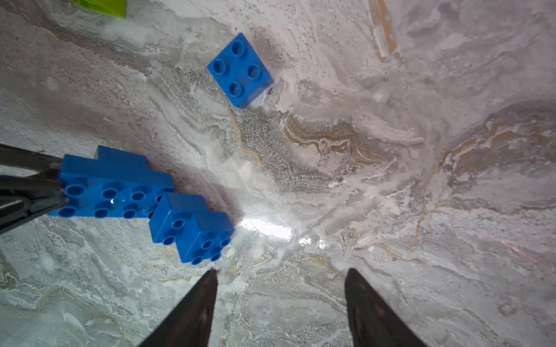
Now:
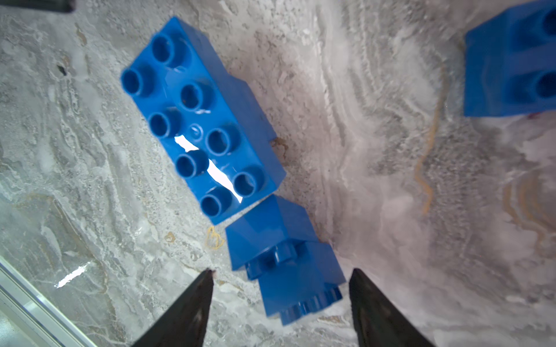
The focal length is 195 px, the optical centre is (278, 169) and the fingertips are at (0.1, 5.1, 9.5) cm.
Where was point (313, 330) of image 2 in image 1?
[256, 274]
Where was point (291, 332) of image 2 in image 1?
[245, 285]
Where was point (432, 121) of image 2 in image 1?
[231, 119]
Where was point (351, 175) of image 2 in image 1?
[214, 167]
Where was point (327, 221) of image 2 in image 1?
[219, 200]
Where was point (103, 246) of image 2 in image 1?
[108, 302]
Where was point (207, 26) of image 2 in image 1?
[103, 133]
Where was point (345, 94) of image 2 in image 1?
[186, 129]
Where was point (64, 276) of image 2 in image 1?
[92, 344]
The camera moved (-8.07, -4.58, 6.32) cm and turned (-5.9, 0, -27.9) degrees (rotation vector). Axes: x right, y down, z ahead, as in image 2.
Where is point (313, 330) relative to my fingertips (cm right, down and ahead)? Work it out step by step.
In image 1: (256, 274)
Lens distortion: small
Without the rotation = (256, 274) rotated by (5.9, 0, 27.9) degrees = (217, 229)
Disparity in y = 229 − 330 = -101 px
Pixels from centre = 229 − 169 = 60 px
Depth = (focal length × move down − pixels from centre × move ahead) / disparity = (195 × (-4.58) − 60 × 6.32) / (-101) = (-893.1 − 379.2) / (-101) = -1272.3 / (-101) = 12.6 cm
Right of the camera ≈ 2.3 cm
Down from the camera ≈ 9.7 cm
From the fingertips = (right, down, depth) − fingertips = (2.3, 9.7, 12.6) − (0.1, 5.1, 9.5) = (2.2, 4.6, 3.1) cm
Is that point where the fingertips would close? no
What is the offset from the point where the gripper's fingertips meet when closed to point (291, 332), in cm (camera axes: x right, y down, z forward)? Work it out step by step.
In image 1: (245, 285)
Lens distortion: small
Without the rotation = (245, 285) rotated by (5.9, 0, 27.9) degrees = (203, 233)
Disparity in y = 233 − 332 = -99 px
Pixels from centre = 233 − 169 = 64 px
Depth = (focal length × move down − pixels from centre × move ahead) / disparity = (195 × (-4.58) − 64 × 6.32) / (-99) = (-893.1 − 404.48) / (-99) = -1297.58 / (-99) = 13.1 cm
Right of the camera ≈ 0.9 cm
Down from the camera ≈ 10.2 cm
From the fingertips = (right, down, depth) − fingertips = (0.9, 10.2, 13.1) − (0.1, 5.1, 9.5) = (0.8, 5.1, 3.6) cm
Is that point where the fingertips would close? no
